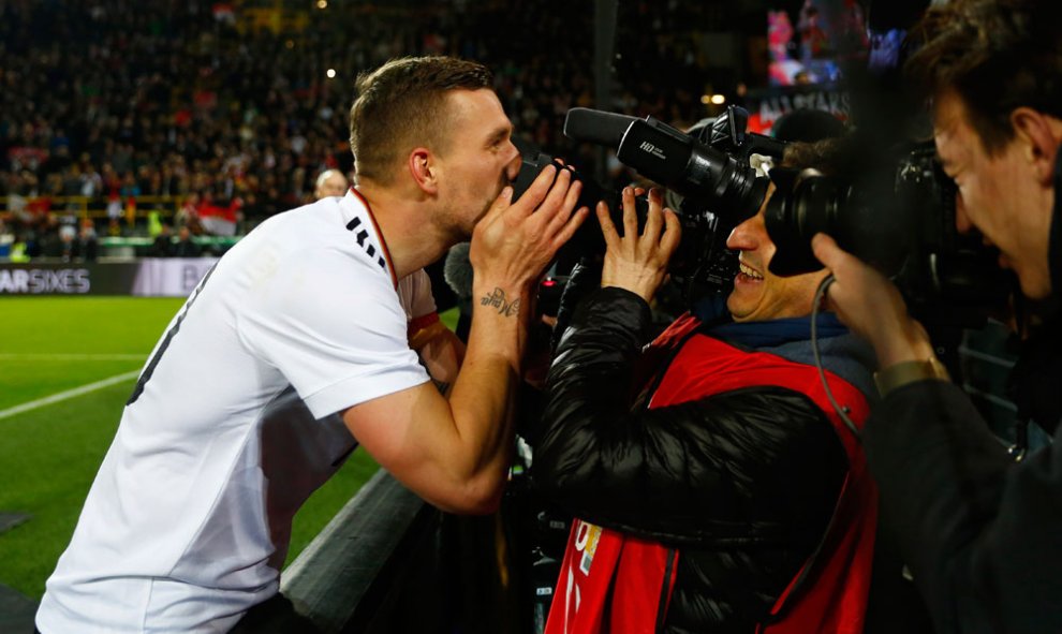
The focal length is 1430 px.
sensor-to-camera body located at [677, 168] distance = 186 centimetres
